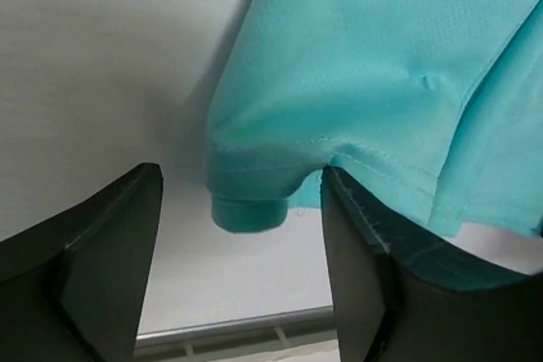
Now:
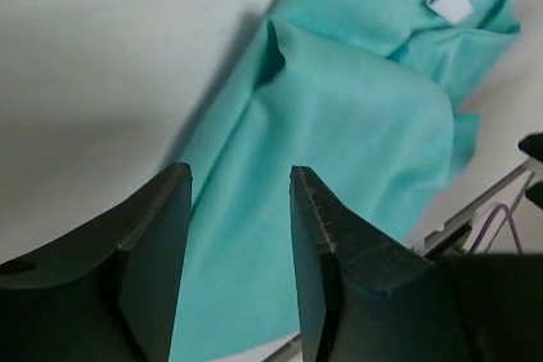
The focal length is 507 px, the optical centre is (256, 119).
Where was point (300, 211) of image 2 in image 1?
on the gripper
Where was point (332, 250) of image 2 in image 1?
on the gripper
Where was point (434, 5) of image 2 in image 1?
out of view
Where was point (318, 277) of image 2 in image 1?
on the gripper
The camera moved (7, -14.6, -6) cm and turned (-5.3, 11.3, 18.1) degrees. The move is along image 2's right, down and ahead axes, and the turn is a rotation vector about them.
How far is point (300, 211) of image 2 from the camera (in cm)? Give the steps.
Same point in image 1: it moves with the camera, so can't triangulate
Estimated depth ≈ 11.4 cm
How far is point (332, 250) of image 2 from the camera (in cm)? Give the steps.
Same point in image 1: it moves with the camera, so can't triangulate
Estimated depth ≈ 8.3 cm
